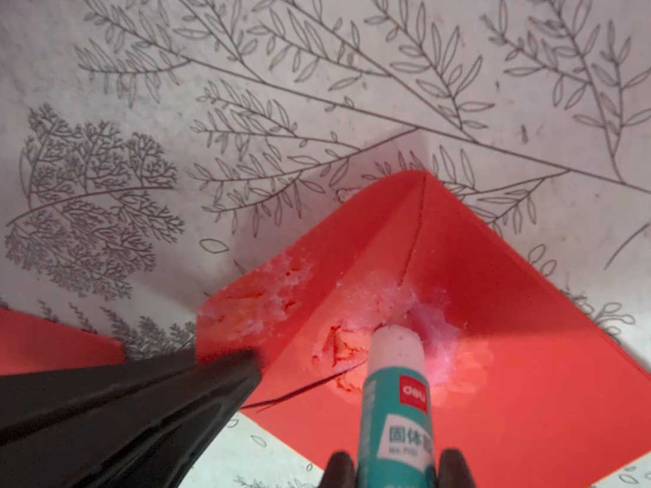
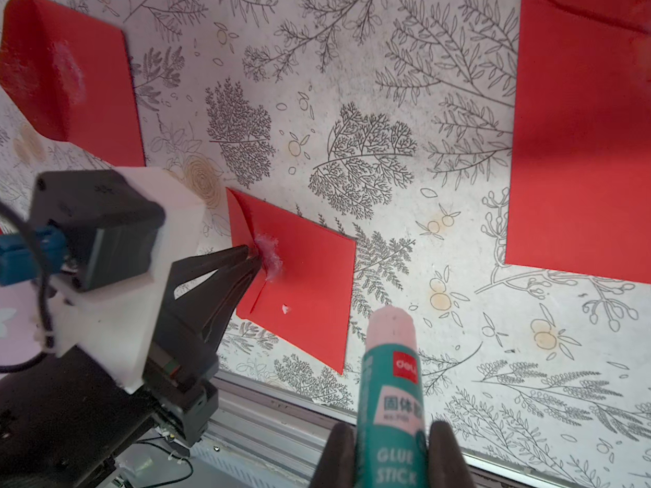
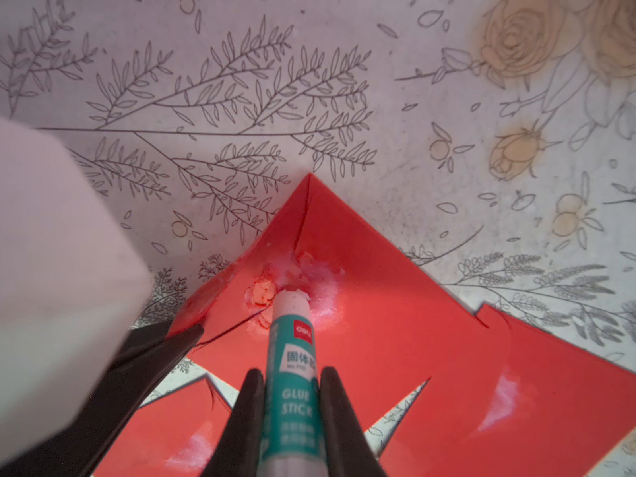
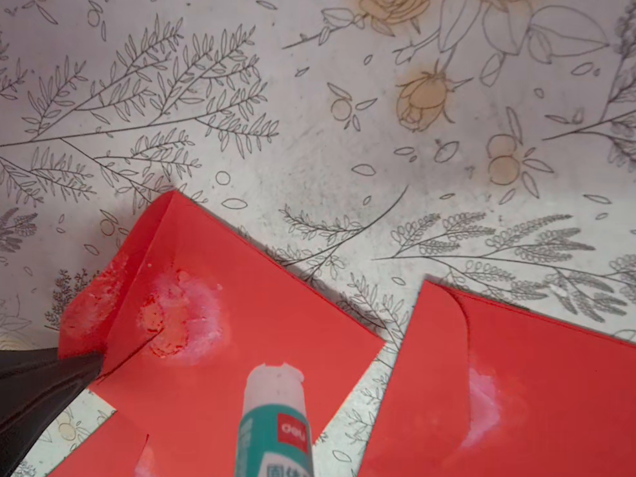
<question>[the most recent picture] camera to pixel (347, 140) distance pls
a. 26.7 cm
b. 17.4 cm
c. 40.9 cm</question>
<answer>b</answer>
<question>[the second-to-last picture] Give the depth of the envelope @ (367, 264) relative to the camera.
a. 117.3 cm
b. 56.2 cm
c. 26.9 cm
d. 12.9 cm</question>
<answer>d</answer>
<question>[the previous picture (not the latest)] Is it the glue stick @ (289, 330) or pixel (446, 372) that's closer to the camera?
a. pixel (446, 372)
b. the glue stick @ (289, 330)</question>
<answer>b</answer>
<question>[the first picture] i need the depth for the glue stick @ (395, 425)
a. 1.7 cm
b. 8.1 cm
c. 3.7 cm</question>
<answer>b</answer>
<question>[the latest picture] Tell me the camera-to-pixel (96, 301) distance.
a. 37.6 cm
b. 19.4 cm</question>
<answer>b</answer>
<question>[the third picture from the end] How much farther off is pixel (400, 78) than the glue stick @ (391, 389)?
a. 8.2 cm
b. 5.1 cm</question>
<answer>a</answer>
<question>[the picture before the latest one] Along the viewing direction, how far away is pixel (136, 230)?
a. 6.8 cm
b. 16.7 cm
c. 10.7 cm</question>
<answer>c</answer>
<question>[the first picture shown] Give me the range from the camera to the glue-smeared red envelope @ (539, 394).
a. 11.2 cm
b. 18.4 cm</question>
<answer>a</answer>
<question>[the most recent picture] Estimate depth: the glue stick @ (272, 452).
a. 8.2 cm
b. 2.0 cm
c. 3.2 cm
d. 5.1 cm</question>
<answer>a</answer>
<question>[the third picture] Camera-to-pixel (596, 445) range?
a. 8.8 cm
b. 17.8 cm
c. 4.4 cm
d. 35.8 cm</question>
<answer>b</answer>
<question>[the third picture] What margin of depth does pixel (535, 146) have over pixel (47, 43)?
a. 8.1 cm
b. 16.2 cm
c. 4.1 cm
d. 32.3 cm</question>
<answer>c</answer>
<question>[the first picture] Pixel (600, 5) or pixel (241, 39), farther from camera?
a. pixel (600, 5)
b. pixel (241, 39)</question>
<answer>b</answer>
